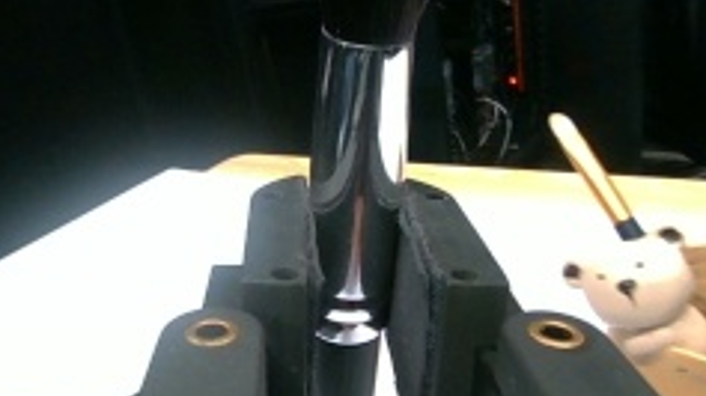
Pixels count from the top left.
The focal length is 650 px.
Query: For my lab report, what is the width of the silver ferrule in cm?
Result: 1.3 centimeters
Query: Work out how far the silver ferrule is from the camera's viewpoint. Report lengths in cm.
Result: 8.5 centimeters
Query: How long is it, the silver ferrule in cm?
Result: 3.9 centimeters
